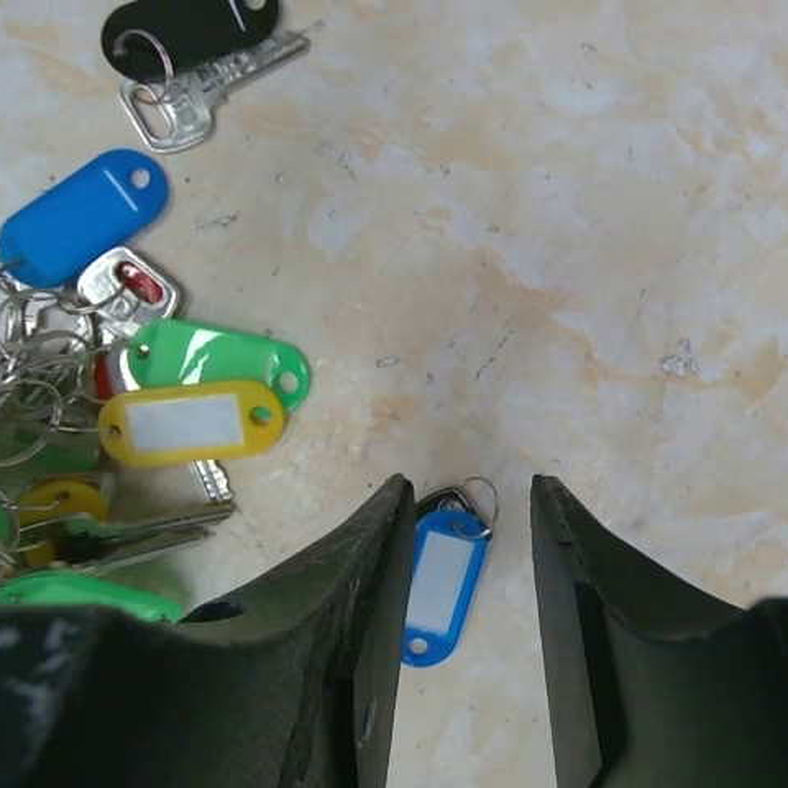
1. The yellow tag at (232, 419) and the black-tagged key at (199, 32): which one is farther from the gripper's fingertips?
The black-tagged key
2. Judging by the photo, are the gripper fingertips left of the glossy green tag at (173, 352) or right of it?
Right
3. With the gripper not moving, is it right or left that the blue tag at (115, 196) must go in the image to align with it?
Right
4. Given the blue tag at (115, 196), is the black-tagged key at (199, 32) down or up from it in the picture?
Up
